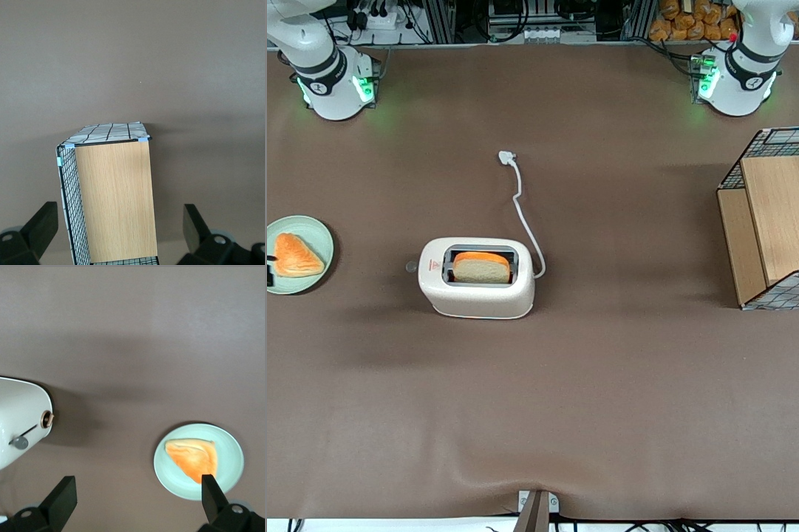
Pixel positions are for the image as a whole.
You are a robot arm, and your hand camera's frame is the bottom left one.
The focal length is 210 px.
Say whether the arm needs to shift left or right to align with the button near x=22, y=442.

Left.

right shift needed to reach the toaster near x=3, y=422?

No.

14 centimeters forward along the gripper axis — would that still leave it short of the toaster near x=3, y=422?

Yes.

